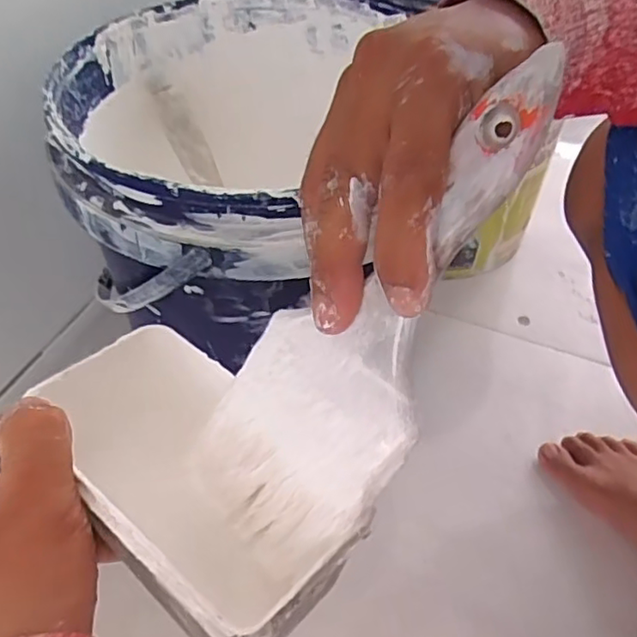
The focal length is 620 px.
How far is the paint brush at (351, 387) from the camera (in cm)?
22.7
